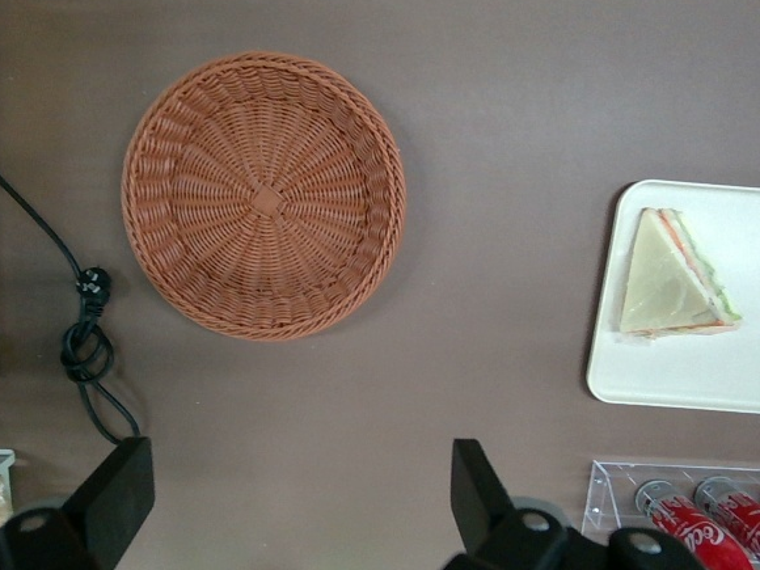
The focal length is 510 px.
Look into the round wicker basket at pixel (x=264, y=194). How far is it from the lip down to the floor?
About 47 millimetres.

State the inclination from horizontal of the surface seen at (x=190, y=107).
About 57°.

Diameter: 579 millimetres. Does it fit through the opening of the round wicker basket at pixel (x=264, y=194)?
No.

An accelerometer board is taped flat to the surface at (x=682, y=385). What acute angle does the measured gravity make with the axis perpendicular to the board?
About 2°.

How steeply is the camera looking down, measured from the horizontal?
About 78°.

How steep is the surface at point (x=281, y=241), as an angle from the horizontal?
About 2°.

